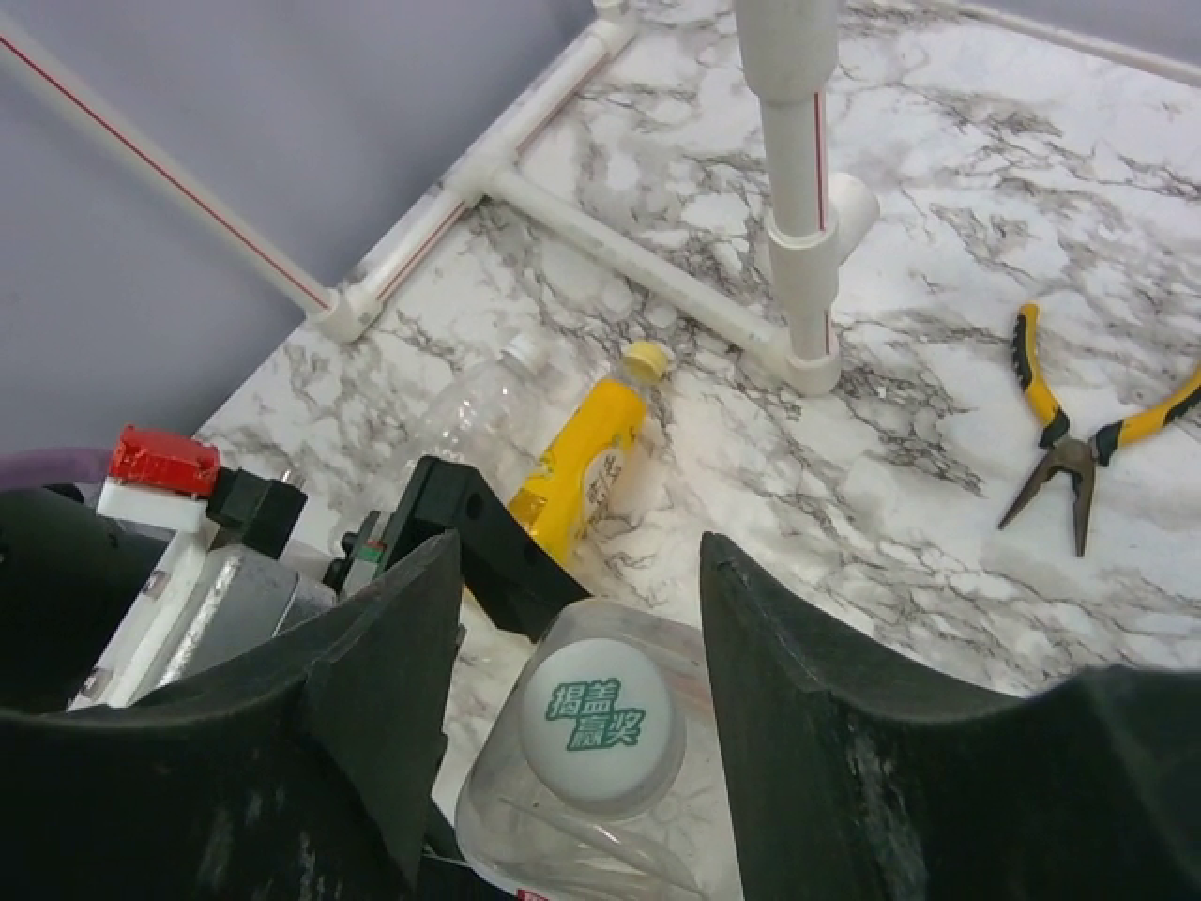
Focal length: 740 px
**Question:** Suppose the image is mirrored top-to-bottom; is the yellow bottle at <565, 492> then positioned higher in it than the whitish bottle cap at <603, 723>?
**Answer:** No

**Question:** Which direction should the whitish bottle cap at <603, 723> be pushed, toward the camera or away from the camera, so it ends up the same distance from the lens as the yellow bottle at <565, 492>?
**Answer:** Away from the camera

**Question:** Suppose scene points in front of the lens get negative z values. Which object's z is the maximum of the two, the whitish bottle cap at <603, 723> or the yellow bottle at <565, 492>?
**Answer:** The whitish bottle cap

